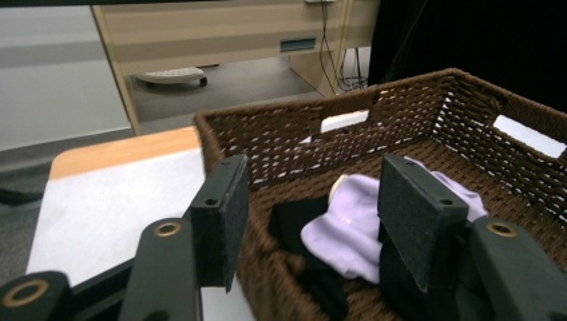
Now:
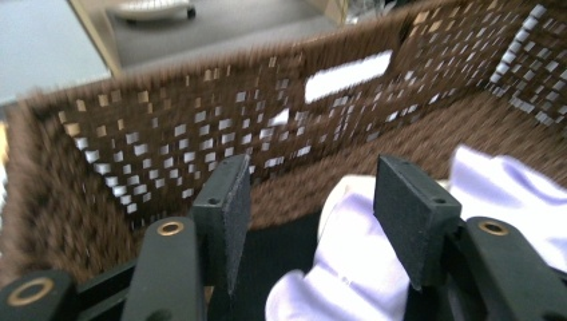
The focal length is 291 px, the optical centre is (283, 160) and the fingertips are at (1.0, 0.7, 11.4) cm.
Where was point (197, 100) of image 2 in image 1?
[267, 125]
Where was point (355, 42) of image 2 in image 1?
[349, 101]
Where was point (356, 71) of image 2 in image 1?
[349, 118]
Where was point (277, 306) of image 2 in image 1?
[307, 234]
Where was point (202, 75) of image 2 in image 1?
[273, 111]
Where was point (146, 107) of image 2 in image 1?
[244, 125]
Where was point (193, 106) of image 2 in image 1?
[264, 128]
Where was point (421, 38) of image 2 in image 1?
[385, 103]
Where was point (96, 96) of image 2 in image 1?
[226, 115]
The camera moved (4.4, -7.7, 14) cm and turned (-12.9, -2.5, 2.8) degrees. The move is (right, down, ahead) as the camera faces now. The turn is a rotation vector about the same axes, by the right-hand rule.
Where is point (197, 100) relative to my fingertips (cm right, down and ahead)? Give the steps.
Match in image 1: (267, 125)
Lens distortion: small
Corrected for the turn = (267, 125) rotated by (12.9, 2.5, -2.8) degrees = (276, 56)
Disparity in x = 276 - 197 = 79 px
Pixels from centre = 276 - 283 = -7 px
Depth = (focal length * move right - pixels from centre * move ahead) / disparity = (291 * 4.4 - (-7) * 14) / 79 = (1280.4 - (-98)) / 79 = 1378.4 / 79 = 17.4 cm
Right of the camera = (x - centre x) * depth / focal length = (197 - 283) * 17.4 / 291 = -5.1 cm
Down from the camera = (y - centre y) * depth / focal length = (100 - 160) * 17.4 / 291 = -3.6 cm
From the fingertips = (right, down, depth) - fingertips = (-5.1, -3.6, 17.4) - (1.0, 0.7, 11.4) = (-6.1, -4.3, 6.0) cm
Would the fingertips close on that exact spot? no
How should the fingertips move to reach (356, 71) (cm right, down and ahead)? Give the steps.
Match in image 1: (349, 118)
Lens distortion: small
Corrected for the turn = (349, 118) rotated by (12.9, 2.5, -2.8) degrees = (363, 43)
Disparity in y = 43 - 71 = -28 px
Pixels from centre = 43 - 160 = -117 px
Depth = (focal length * move down - pixels from centre * move ahead) / disparity = (291 * (-7.7) - (-117) * 14) / (-28) = (-2240.7 - (-1638)) / (-28) = -602.7 / (-28) = 21.5 cm
Right of the camera = (x - centre x) * depth / focal length = (356 - 283) * 21.5 / 291 = 5.4 cm
Down from the camera = (y - centre y) * depth / focal length = (71 - 160) * 21.5 / 291 = -6.6 cm
From the fingertips = (right, down, depth) - fingertips = (5.4, -6.6, 21.5) - (1.0, 0.7, 11.4) = (4.4, -7.3, 10.1) cm
Would the fingertips close on that exact spot? no
